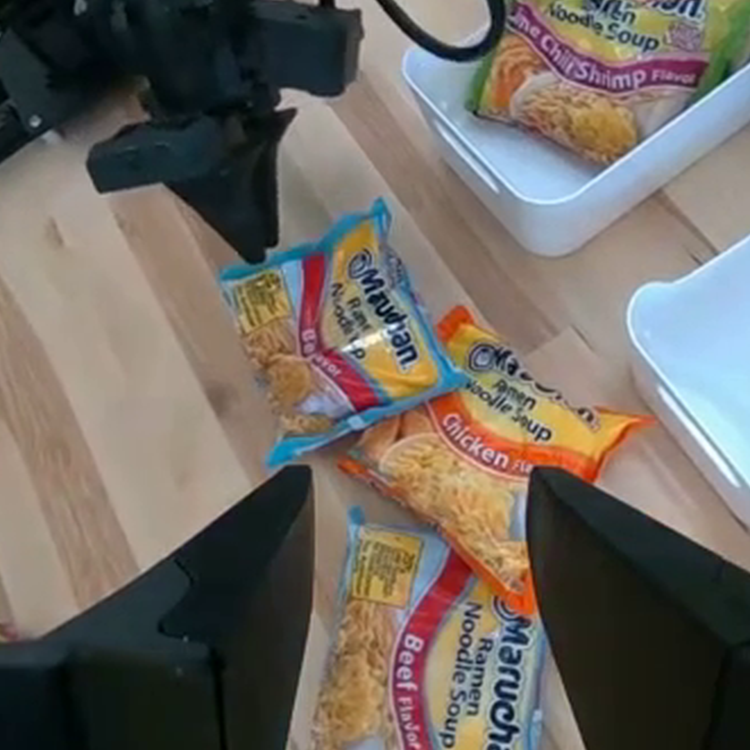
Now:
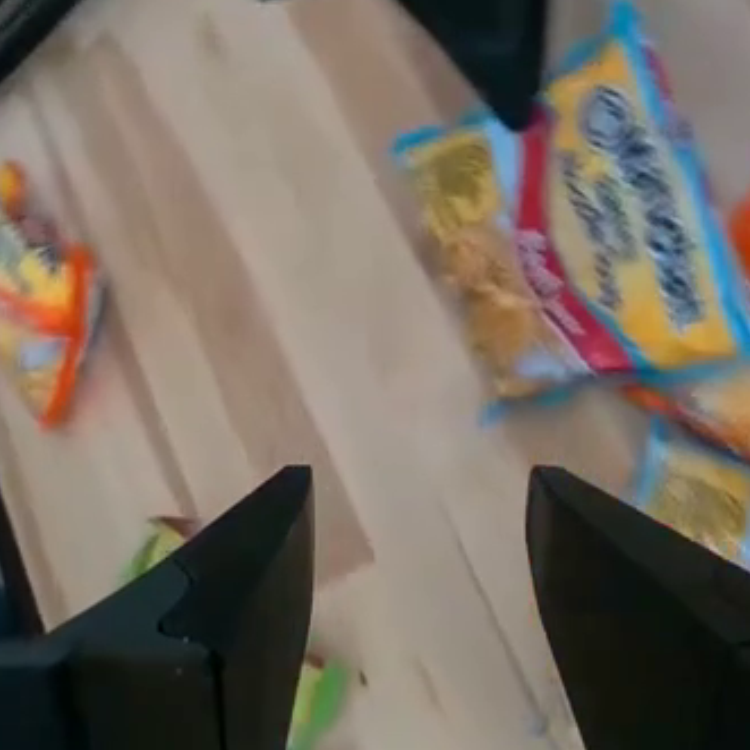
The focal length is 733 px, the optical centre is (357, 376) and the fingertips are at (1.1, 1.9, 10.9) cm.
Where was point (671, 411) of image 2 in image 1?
[366, 475]
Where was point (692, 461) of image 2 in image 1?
[377, 533]
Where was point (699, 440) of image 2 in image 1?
[381, 498]
